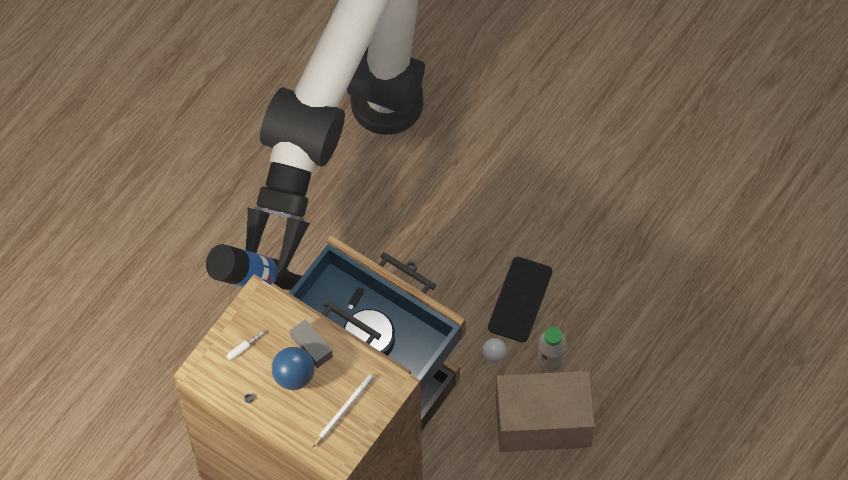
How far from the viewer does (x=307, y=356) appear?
12.090 feet

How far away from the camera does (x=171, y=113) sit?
444.4 centimetres

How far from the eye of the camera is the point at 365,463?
12.159 feet

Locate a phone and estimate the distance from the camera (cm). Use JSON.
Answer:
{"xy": [520, 299], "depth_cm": 426.7}

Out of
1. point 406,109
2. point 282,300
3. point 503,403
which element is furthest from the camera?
point 406,109

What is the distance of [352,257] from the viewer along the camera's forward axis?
12.928 feet

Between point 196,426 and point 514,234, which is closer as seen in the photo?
point 196,426

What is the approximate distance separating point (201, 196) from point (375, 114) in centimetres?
35.1

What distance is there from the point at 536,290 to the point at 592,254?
12.7 cm

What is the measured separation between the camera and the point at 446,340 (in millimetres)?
3882

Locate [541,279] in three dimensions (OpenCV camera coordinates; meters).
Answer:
(0.209, 0.070, 4.284)

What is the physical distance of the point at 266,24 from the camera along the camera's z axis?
452.6 centimetres

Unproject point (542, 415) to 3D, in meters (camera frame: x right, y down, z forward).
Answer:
(0.201, 0.297, 4.073)

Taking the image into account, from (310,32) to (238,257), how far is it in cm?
73.5

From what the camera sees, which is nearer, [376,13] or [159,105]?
[376,13]

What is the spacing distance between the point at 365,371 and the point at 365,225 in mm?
651

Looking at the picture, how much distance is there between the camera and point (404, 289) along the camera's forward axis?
391.2 centimetres

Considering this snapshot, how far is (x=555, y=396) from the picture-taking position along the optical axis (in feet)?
13.412
